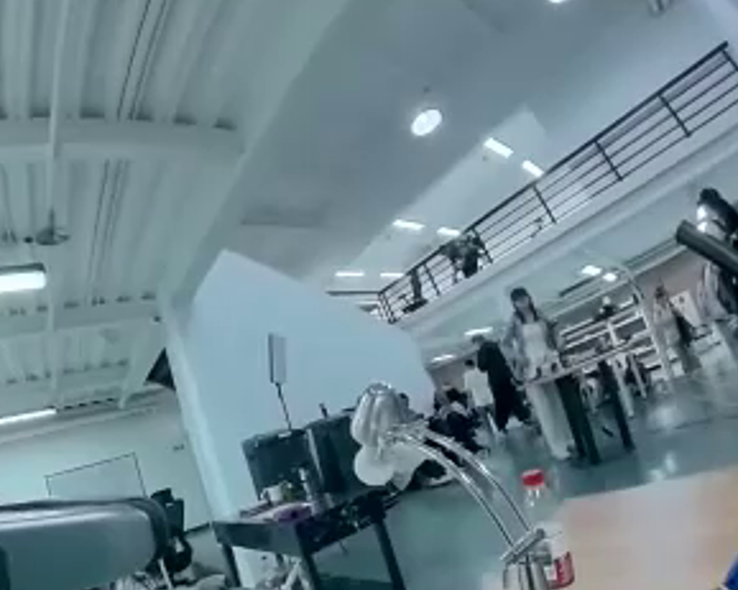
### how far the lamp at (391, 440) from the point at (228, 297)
Estimated: 3.44 m.

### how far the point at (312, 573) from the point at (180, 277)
Estimated: 2.35 m.

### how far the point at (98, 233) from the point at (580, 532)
Estimated: 2.83 m.

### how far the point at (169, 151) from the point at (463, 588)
Estimated: 2.69 m.

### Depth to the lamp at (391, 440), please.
I'd estimate 0.40 m.

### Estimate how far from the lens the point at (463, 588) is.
Roughly 1.67 m from the viewpoint.

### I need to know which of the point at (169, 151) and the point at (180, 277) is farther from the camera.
The point at (180, 277), it's more distant.

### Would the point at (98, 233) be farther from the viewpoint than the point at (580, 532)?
yes

